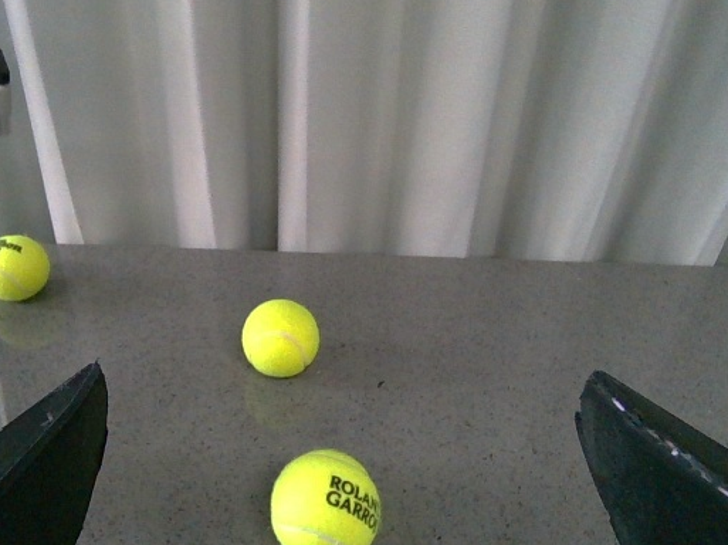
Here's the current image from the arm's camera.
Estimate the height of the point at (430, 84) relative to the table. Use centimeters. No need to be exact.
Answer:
approximately 21 cm
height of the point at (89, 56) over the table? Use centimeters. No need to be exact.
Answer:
approximately 23 cm
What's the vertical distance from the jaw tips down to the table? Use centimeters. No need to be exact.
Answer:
approximately 27 cm
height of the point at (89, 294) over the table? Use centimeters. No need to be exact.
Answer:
approximately 0 cm
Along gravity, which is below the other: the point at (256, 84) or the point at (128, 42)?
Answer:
the point at (256, 84)
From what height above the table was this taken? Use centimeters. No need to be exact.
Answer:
approximately 34 cm
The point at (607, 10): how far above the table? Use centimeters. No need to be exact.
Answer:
approximately 29 cm
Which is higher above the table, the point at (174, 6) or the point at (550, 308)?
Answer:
the point at (174, 6)
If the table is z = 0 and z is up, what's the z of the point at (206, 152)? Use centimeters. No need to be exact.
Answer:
approximately 13 cm
